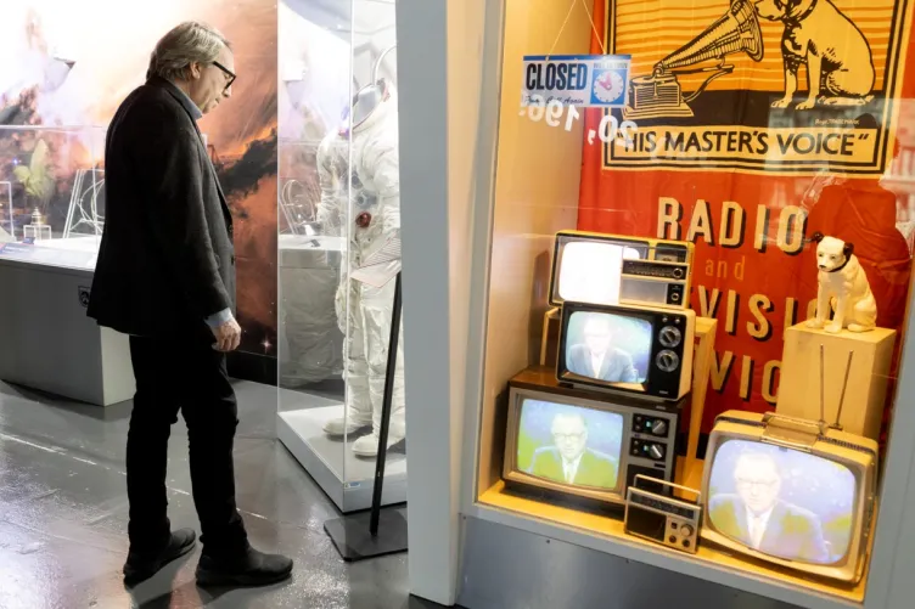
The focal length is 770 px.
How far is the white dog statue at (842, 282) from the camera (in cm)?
218.9
